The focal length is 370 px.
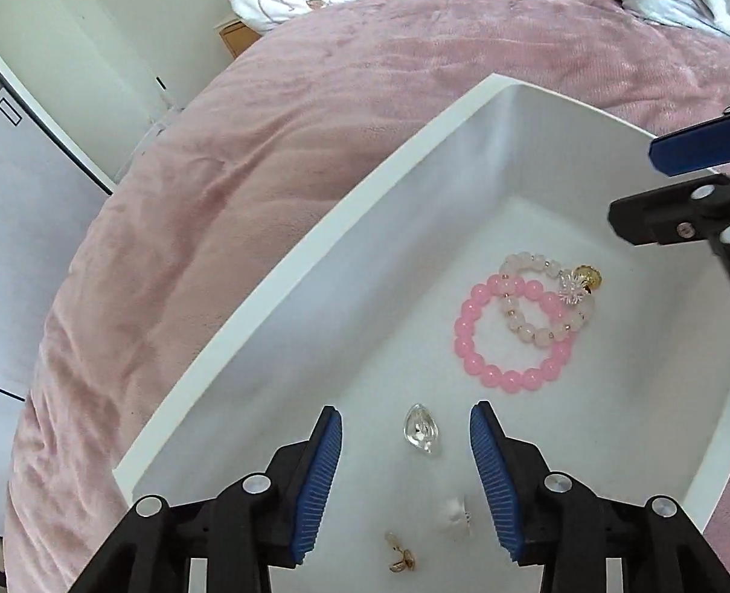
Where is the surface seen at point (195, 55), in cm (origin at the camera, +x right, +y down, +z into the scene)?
(-95.2, -132.1, 155.9)

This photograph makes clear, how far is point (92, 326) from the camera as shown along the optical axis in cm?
27.7

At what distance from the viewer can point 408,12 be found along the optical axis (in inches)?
18.85

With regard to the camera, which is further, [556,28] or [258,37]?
[258,37]

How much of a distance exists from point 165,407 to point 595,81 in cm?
45.9

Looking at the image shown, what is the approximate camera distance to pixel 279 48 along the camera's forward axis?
0.487 m

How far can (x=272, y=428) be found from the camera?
6.93 inches

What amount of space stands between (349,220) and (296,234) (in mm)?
136

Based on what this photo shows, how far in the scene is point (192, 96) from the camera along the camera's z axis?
187.8 centimetres

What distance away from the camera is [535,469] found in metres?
0.076

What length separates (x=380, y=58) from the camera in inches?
15.79

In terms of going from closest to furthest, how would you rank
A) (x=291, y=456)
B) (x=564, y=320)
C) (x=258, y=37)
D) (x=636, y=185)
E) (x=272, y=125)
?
(x=291, y=456) < (x=636, y=185) < (x=564, y=320) < (x=272, y=125) < (x=258, y=37)

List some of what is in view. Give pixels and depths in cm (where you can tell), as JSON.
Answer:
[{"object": "white tray", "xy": [302, 243], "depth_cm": 14.9}, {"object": "small white earring", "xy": [457, 516], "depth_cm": 16.2}, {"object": "pale bead bracelet", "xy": [543, 301]}, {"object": "pink bead bracelet", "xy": [510, 337]}]

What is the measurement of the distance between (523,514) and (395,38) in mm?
548

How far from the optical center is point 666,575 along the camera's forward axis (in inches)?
1.37

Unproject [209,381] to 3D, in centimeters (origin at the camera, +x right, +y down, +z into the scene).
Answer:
(-6.0, 3.2, 13.1)

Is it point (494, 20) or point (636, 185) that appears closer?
point (636, 185)

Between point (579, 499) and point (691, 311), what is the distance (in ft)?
0.651
